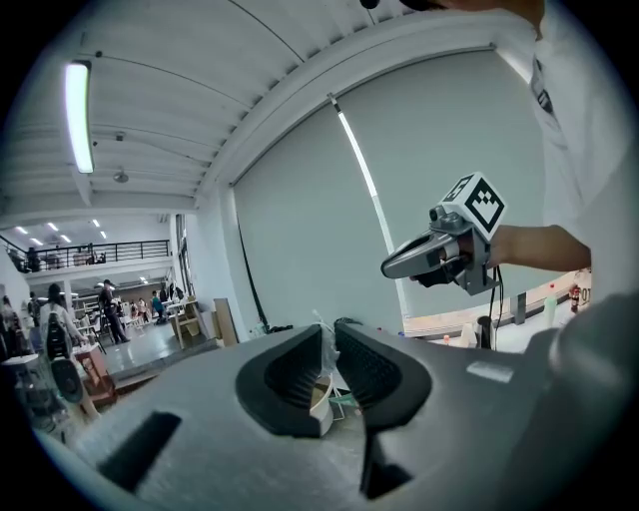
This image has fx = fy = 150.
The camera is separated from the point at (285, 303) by 158 cm.
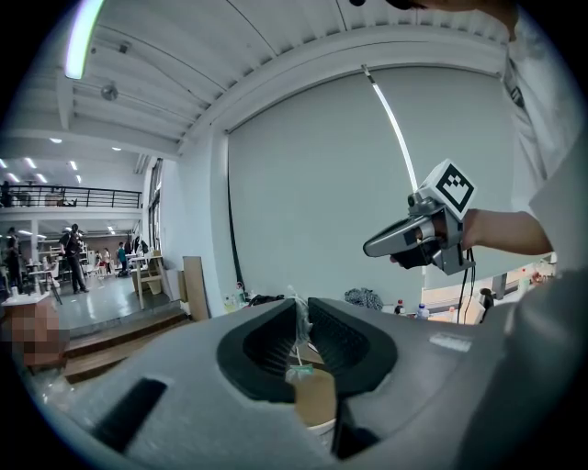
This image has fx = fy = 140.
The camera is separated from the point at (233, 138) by 149 cm.
